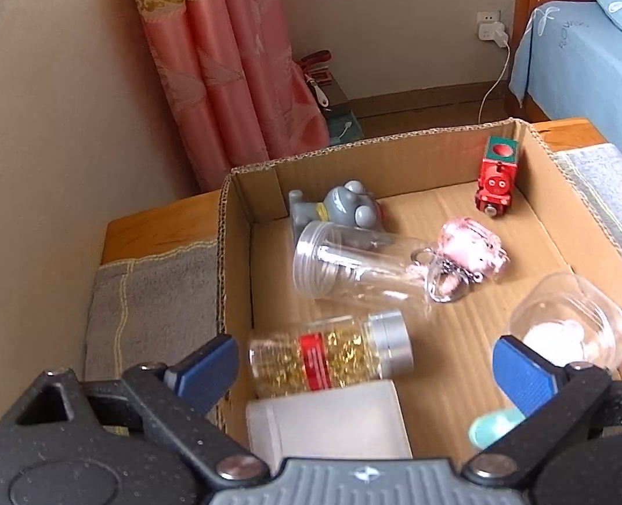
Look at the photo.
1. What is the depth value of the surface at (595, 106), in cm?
81.4
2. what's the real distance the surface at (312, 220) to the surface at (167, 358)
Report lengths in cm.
15.3
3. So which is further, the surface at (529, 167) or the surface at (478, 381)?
surface at (529, 167)
